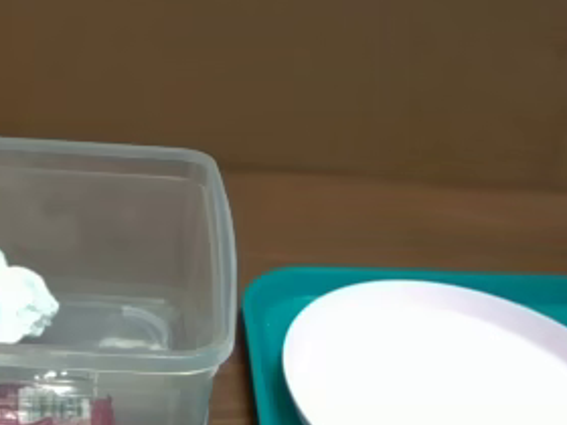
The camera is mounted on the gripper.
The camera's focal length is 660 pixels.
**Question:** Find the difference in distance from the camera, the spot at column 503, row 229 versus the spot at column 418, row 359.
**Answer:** About 0.189 m further away.

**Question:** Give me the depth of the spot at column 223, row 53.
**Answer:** That's 0.568 m.

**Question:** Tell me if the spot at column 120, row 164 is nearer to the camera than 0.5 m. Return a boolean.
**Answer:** true

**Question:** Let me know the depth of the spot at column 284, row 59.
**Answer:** It's 0.578 m away.

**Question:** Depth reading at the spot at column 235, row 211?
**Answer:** It's about 0.540 m away.

